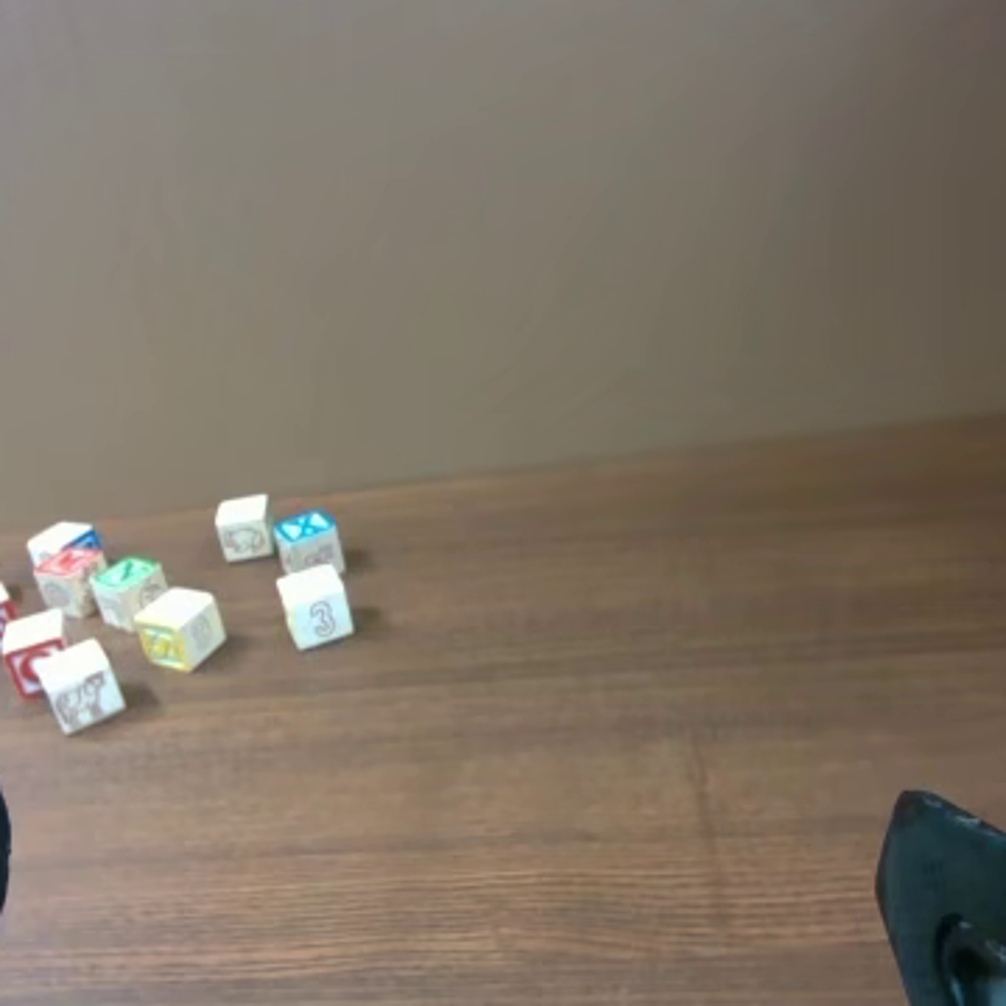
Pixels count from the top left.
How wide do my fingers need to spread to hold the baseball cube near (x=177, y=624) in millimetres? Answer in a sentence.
To grasp the baseball cube near (x=177, y=624), the gripper must open about 43 mm.

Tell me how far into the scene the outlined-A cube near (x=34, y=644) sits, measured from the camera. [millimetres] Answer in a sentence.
From the lens, the outlined-A cube near (x=34, y=644) is about 457 mm away.

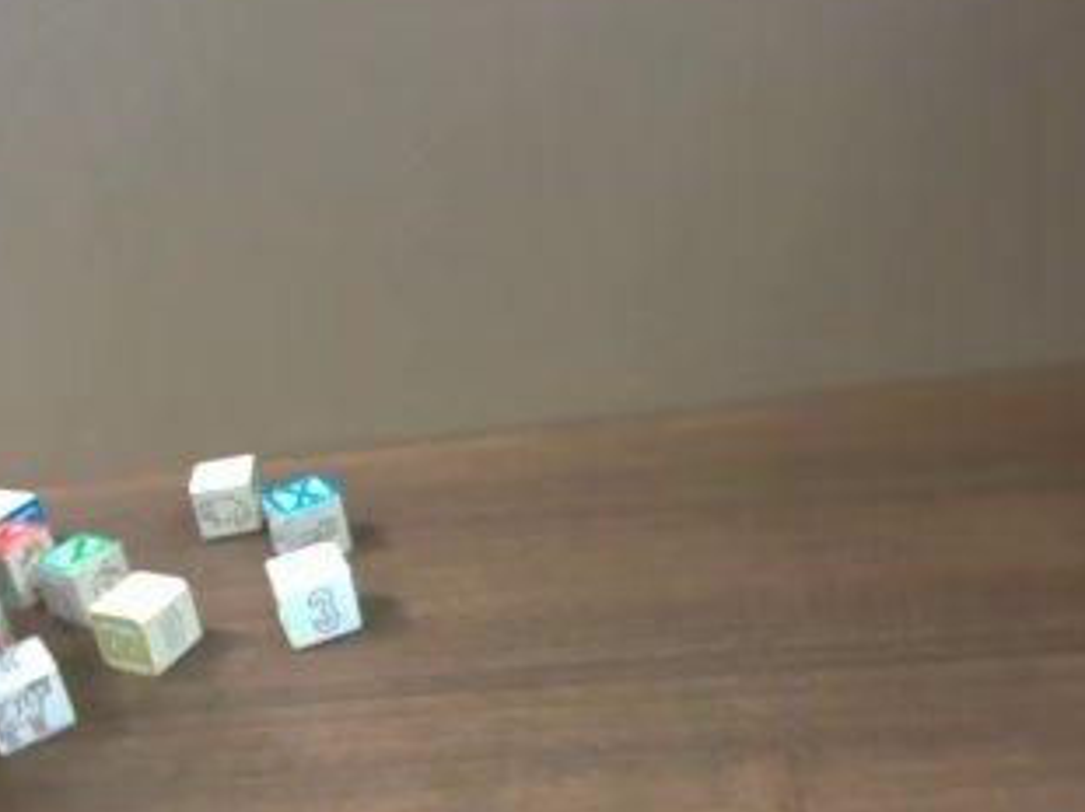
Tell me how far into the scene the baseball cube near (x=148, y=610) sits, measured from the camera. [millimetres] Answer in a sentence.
From the lens, the baseball cube near (x=148, y=610) is about 462 mm away.

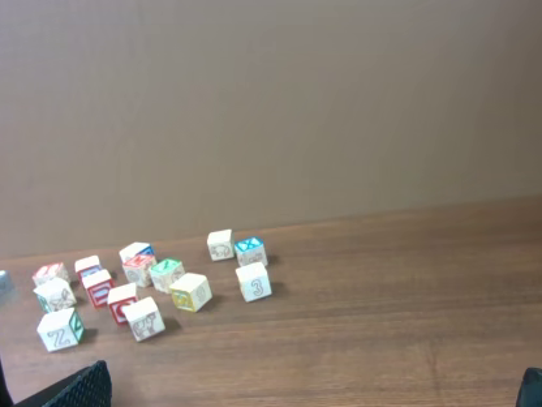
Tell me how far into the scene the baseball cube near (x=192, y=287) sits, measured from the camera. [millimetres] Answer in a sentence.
From the lens, the baseball cube near (x=192, y=287) is about 462 mm away.

